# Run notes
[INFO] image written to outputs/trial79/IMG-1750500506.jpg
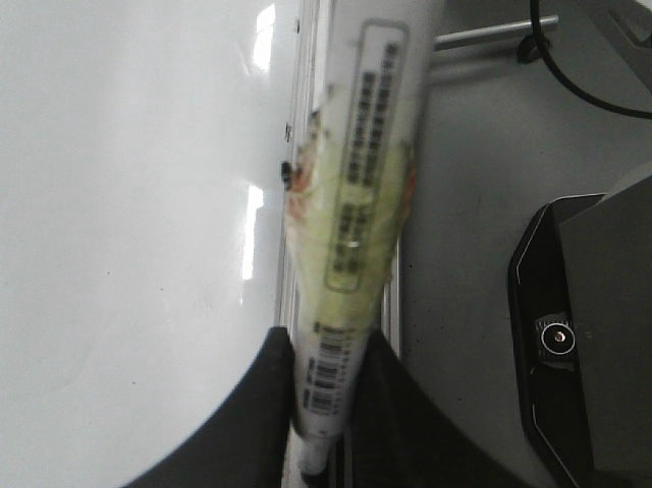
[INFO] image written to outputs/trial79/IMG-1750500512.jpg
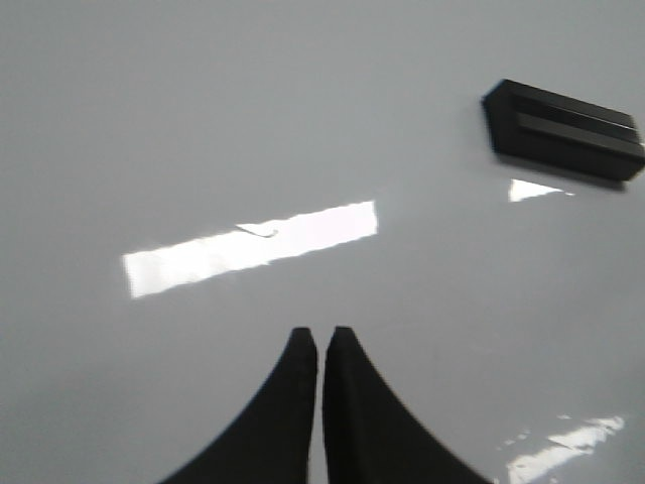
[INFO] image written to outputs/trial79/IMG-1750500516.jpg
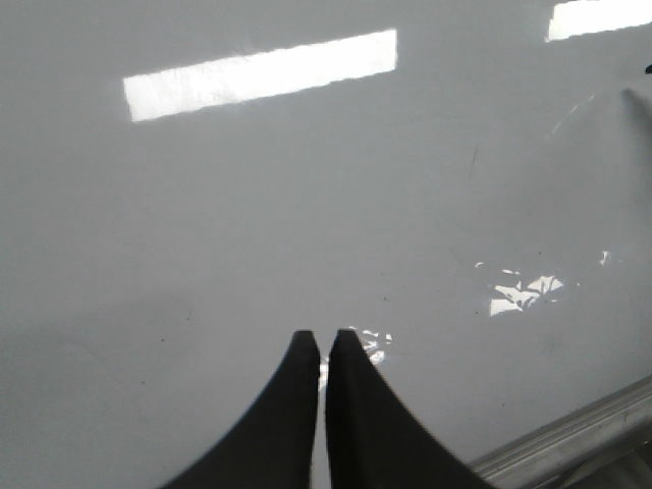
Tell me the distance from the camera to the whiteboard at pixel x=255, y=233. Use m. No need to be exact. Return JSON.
{"result_m": 0.19}
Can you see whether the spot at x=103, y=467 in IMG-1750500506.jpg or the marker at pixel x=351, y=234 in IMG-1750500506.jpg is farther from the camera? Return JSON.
{"result": "spot at x=103, y=467 in IMG-1750500506.jpg"}
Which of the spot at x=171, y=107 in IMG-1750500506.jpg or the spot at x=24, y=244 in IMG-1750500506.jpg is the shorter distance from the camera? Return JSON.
{"result": "spot at x=24, y=244 in IMG-1750500506.jpg"}
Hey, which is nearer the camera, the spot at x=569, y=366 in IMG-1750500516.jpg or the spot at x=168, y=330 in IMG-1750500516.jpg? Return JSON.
{"result": "spot at x=168, y=330 in IMG-1750500516.jpg"}
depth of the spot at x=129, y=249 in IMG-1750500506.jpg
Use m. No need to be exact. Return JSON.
{"result_m": 0.21}
